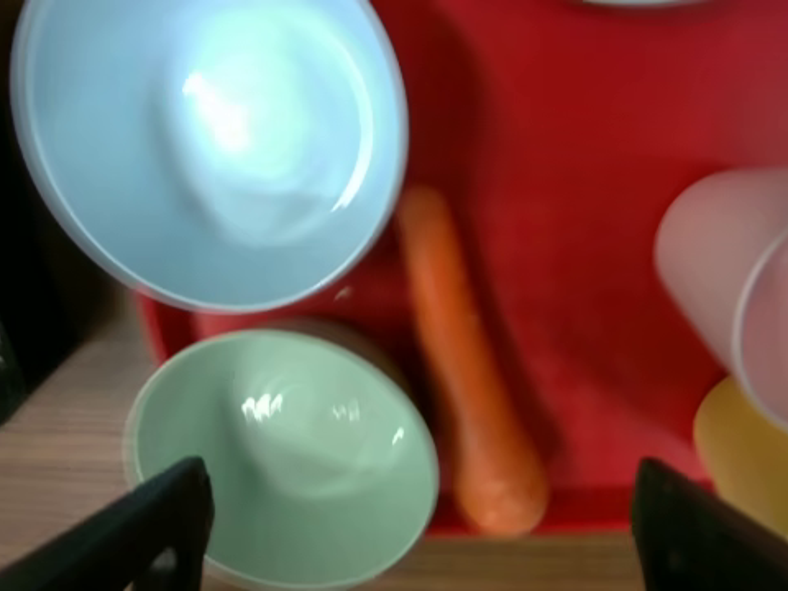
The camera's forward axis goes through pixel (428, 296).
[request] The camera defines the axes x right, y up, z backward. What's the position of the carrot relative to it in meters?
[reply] (0.030, -0.071, -0.215)
